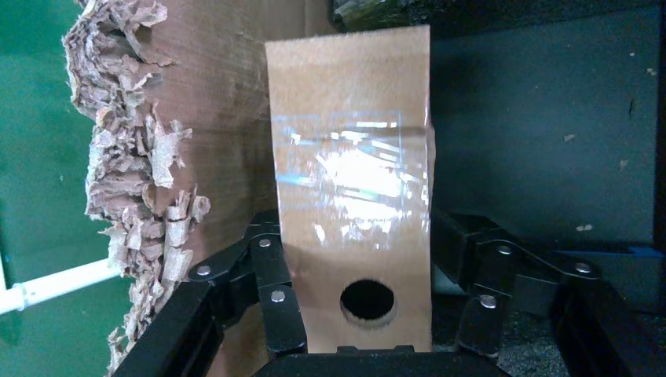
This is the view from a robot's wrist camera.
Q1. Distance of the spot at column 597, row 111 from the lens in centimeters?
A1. about 23 cm

